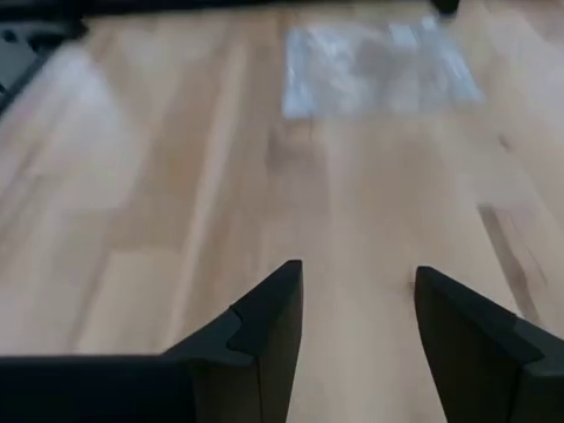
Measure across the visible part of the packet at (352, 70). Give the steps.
True size ≈ 16.3 cm
Endpoints: (286, 76), (464, 60)
Apparent size = √((464 − 286)² + (76 − 60)²) = 179 px
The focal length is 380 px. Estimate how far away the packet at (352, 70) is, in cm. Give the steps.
Depth = focal length × true size ÷ apparent size = 380 × 16.3 ÷ 179 = 34.6 cm
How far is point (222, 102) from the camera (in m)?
0.32
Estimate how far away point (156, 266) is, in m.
0.22
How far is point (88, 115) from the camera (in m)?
0.32
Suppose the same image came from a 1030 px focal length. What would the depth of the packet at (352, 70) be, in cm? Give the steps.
Depth = focal length × true size ÷ apparent size = 1030 × 16.3 ÷ 179 = 93.8 cm
